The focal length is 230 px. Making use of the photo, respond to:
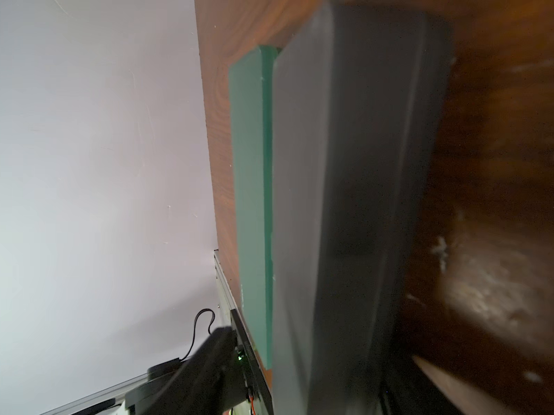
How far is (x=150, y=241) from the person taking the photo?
1.820 ft

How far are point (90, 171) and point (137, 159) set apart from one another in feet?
0.272

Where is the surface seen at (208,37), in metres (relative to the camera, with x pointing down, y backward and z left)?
(-0.230, -0.343, 0.097)

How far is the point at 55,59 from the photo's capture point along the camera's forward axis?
0.408m

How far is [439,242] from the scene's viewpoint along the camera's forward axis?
6.8 cm

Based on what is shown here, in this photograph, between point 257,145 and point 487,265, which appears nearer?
point 487,265

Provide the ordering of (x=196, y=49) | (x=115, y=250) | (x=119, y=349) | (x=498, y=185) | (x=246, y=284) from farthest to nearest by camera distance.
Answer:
(x=119, y=349) → (x=115, y=250) → (x=196, y=49) → (x=246, y=284) → (x=498, y=185)

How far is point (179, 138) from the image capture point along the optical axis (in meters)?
0.510

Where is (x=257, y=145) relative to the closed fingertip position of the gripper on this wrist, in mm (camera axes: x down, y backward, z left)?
(-84, -35, 16)

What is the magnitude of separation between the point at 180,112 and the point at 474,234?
539 millimetres

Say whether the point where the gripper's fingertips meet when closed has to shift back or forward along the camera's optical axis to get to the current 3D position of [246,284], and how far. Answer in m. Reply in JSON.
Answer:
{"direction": "forward", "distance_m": 0.101}

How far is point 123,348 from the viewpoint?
2.004ft

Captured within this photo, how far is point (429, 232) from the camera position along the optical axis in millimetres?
71

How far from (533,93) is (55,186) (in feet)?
2.049

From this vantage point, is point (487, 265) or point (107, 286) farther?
point (107, 286)

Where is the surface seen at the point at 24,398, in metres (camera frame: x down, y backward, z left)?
(0.405, -0.559, 0.573)

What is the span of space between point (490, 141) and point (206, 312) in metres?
0.733

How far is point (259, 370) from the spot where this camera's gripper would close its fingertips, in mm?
267

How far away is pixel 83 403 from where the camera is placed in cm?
60.6

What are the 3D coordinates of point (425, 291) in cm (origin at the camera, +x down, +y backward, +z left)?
(2.6, -7.5, -5.0)

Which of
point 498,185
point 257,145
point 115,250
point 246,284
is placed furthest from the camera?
point 115,250

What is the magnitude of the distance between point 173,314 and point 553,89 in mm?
738

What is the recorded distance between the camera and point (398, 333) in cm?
8.8

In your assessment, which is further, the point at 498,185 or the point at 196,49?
the point at 196,49

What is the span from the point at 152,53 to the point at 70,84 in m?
0.146

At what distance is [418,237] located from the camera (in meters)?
0.074

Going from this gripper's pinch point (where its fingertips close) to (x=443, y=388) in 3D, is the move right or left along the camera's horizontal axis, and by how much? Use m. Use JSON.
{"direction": "right", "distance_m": 0.049}
